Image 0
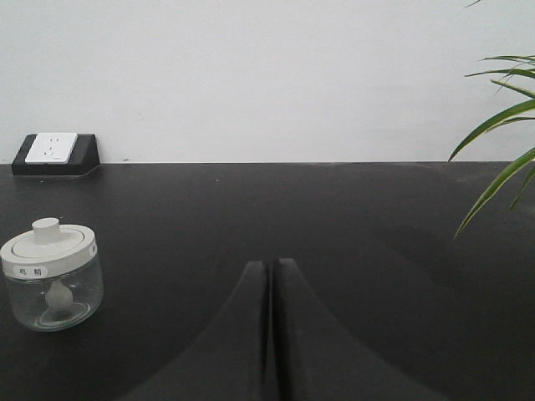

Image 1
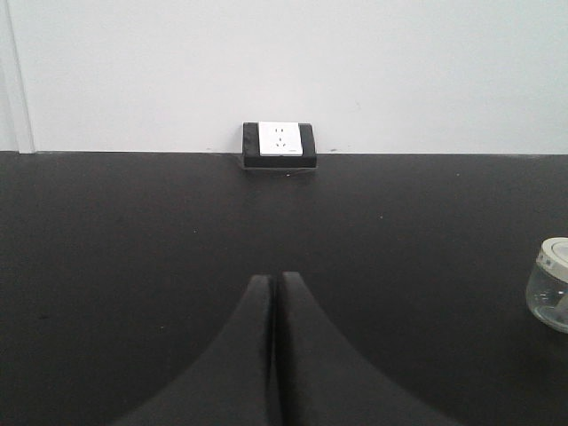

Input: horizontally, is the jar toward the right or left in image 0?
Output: left
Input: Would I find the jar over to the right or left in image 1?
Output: right
